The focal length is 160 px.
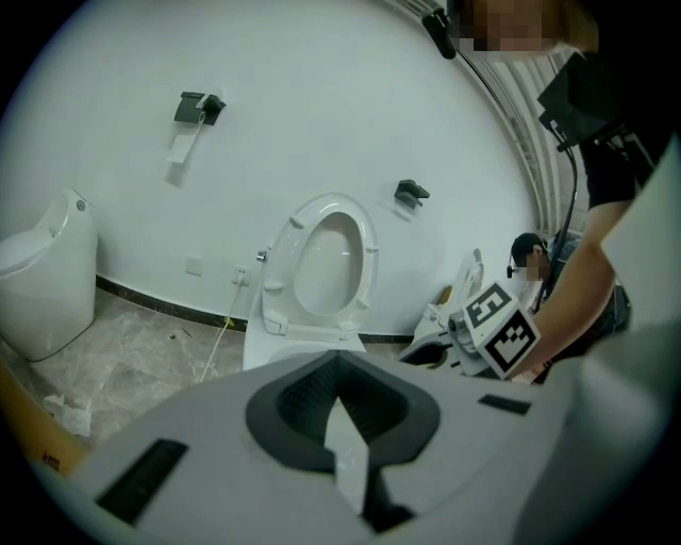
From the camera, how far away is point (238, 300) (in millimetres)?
768

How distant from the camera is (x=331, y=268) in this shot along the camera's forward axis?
0.534 meters

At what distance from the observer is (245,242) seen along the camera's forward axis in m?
0.682

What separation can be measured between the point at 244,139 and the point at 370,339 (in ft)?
4.720

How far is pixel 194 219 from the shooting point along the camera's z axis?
1.850 feet

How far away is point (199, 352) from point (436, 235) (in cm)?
160.6

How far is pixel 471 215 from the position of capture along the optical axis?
43.59 inches

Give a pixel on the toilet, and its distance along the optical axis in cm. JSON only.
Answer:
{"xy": [303, 319], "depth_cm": 46.4}

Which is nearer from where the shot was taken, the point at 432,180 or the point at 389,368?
the point at 389,368

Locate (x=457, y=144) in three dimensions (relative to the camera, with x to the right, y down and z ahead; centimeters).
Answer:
(85.5, -94.0, 82.8)

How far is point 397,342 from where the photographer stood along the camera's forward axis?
1.294 metres

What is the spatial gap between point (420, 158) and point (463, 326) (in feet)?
3.440

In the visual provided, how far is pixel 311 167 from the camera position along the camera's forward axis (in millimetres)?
657

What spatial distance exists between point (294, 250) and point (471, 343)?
41.1 centimetres

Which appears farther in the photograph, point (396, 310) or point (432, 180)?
point (396, 310)

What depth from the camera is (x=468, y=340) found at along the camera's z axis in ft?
0.489

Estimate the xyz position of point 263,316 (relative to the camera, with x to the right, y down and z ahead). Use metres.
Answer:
(-0.213, 0.123, 0.413)

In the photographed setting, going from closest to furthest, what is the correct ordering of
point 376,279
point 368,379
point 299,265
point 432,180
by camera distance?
point 368,379 < point 299,265 < point 376,279 < point 432,180
